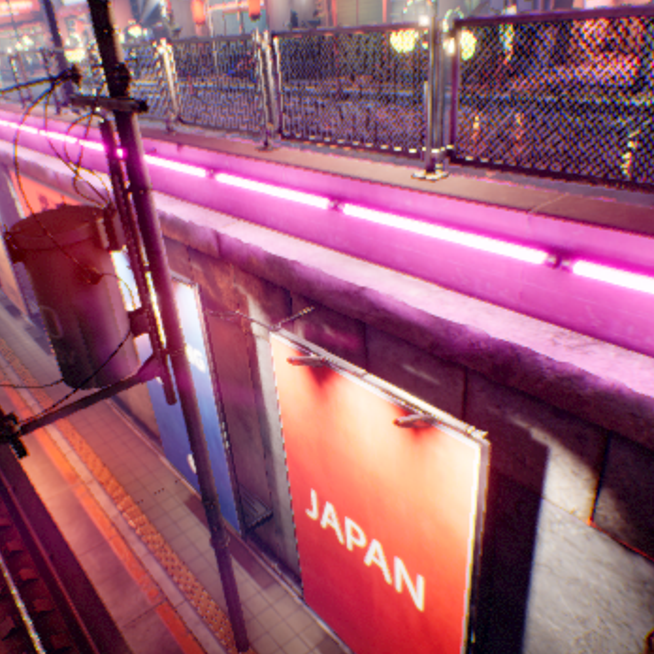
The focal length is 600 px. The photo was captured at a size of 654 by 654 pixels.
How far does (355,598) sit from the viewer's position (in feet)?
23.2

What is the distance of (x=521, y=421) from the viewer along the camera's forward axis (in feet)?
16.5

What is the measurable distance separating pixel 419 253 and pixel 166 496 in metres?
8.78

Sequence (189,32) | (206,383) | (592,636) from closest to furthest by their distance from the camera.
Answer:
(592,636) < (206,383) < (189,32)

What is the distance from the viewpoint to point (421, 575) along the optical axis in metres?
5.79

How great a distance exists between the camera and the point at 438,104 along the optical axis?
561cm

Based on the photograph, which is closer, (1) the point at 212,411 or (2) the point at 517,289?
(2) the point at 517,289

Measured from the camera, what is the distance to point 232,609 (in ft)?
28.2

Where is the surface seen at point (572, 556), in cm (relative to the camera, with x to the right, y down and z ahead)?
(199, 191, 518)

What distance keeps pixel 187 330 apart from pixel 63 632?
706 cm

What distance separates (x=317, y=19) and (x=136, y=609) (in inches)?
722

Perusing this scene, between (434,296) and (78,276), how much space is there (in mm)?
3134

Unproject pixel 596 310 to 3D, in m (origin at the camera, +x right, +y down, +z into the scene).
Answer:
(1.90, -0.11, 4.60)

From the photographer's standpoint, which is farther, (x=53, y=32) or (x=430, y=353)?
(x=53, y=32)

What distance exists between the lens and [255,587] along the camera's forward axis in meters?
10.1

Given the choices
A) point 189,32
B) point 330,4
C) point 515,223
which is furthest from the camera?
point 189,32

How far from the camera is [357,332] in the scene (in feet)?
20.5

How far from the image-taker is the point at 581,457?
471 cm

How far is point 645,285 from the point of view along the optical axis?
4060 millimetres

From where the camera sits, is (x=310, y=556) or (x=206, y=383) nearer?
(x=310, y=556)

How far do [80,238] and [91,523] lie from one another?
8495mm

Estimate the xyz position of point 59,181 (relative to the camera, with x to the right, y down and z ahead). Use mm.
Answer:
(-5320, -2860, 11503)

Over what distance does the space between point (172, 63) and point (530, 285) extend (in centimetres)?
637
